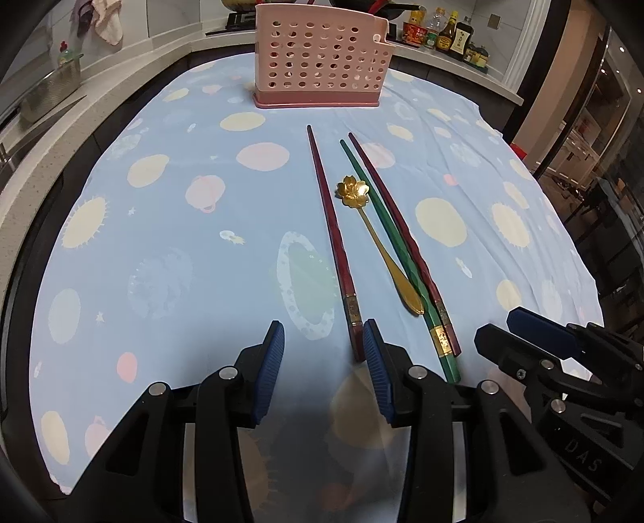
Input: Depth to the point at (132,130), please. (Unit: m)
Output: 0.228 m
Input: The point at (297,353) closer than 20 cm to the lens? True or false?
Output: true
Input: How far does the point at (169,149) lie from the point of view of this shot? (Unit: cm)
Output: 21.0 cm
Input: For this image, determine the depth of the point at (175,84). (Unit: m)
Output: 0.322 m
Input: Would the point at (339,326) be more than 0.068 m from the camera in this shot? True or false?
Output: true
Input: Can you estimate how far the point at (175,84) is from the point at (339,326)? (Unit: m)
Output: 0.512 m
